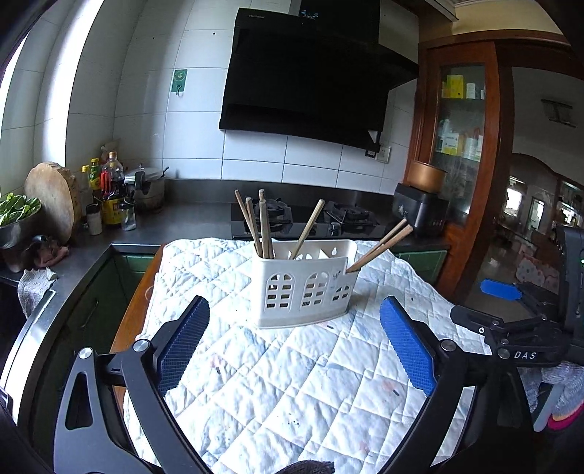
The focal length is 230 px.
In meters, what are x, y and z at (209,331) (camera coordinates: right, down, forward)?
(-0.145, 0.164, 0.340)

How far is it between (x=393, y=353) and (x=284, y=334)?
20.1cm

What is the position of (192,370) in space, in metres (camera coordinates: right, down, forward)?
(-0.149, 0.197, 0.261)

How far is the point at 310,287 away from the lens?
1.186 feet

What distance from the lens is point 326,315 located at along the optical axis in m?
0.409

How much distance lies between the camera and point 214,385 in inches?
9.74

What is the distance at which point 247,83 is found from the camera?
33.81 inches

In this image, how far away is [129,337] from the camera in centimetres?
28.4

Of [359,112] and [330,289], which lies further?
[359,112]

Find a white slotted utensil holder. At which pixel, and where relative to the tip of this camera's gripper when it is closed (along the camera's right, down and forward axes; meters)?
[303,288], offset (0.015, 0.050, 0.227)

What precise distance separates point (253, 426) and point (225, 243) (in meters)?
0.524

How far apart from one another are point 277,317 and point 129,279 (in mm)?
616

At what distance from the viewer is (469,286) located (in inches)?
42.02

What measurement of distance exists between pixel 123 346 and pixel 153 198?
772mm

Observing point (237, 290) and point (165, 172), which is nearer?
point (237, 290)

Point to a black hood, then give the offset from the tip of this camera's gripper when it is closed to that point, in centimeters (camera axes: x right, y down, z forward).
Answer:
(310, 80), offset (8.0, -80.1, 78.8)

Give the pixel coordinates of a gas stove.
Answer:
[303, 219]

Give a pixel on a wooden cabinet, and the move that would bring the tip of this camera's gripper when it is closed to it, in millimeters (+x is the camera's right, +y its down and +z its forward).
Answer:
(464, 128), offset (1000, -672, 800)

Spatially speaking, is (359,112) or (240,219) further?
(359,112)

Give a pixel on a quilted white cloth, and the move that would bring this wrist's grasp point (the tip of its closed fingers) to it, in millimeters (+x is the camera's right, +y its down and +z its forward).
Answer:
[292,383], offset (-3, 177, 144)

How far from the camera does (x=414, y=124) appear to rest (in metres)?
1.237

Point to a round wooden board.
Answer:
(55,199)

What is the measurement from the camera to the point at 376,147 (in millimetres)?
1191
